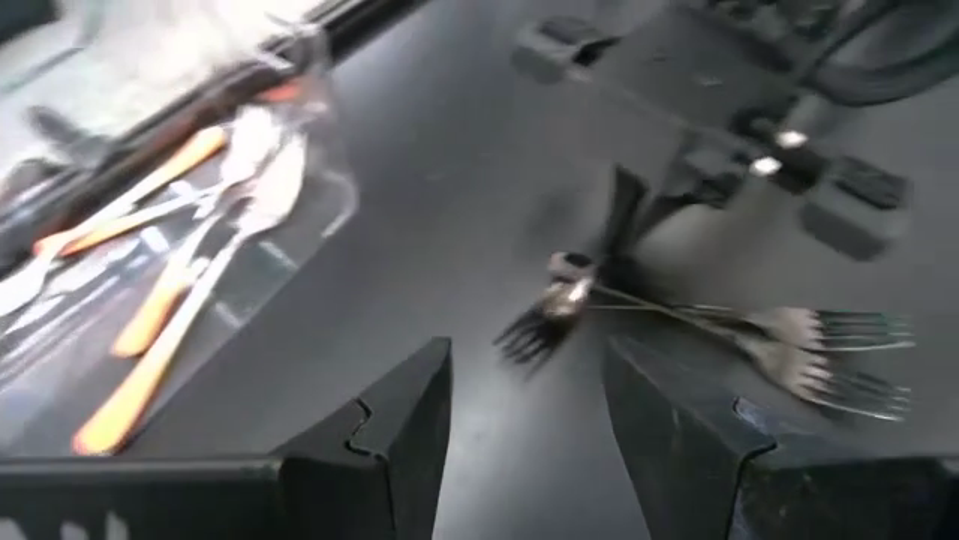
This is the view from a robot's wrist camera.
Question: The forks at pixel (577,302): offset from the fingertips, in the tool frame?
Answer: 4.1 centimetres to the right; 5.0 centimetres down; 15.1 centimetres forward

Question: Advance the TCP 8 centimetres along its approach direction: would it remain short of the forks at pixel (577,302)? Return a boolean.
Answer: true

